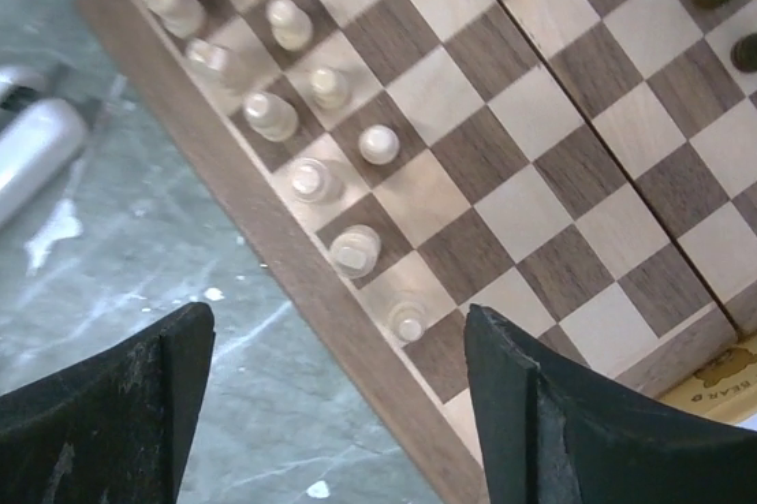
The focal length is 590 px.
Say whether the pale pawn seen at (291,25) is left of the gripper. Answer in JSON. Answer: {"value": true}
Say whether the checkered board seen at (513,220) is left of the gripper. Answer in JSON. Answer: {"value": false}
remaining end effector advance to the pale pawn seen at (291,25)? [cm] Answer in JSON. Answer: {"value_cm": 12.7}
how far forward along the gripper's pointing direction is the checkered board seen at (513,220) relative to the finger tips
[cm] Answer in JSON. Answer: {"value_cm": 8.6}
